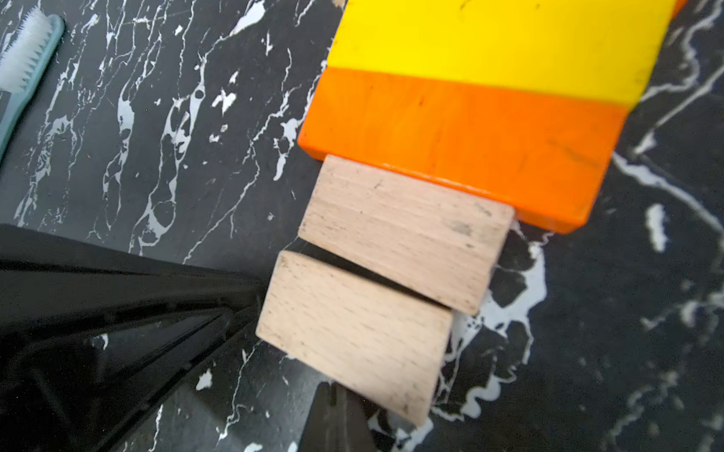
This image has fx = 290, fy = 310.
the surface at (253, 134) camera distance:
13.0 cm.
farther from camera (the surface at (213, 161) vs the surface at (171, 353)):
The surface at (213, 161).
distance camera to the surface at (647, 134):
8.5 cm.
est. distance the surface at (647, 134) to the surface at (253, 134):
13.6 cm.
